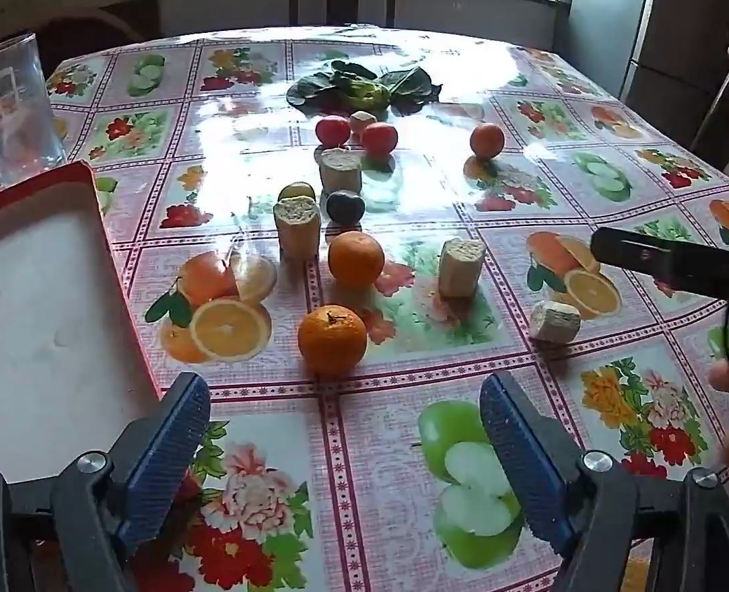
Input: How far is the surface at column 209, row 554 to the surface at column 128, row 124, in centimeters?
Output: 43.1 centimeters.
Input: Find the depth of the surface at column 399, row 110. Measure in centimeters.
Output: 38.0 centimeters.
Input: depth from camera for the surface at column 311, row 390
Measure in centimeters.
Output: 18.8 centimeters.
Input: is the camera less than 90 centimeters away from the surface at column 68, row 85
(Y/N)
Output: Y.
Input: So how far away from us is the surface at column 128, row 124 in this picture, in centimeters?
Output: 37.8 centimeters.
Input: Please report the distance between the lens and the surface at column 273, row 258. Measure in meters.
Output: 0.246 meters.
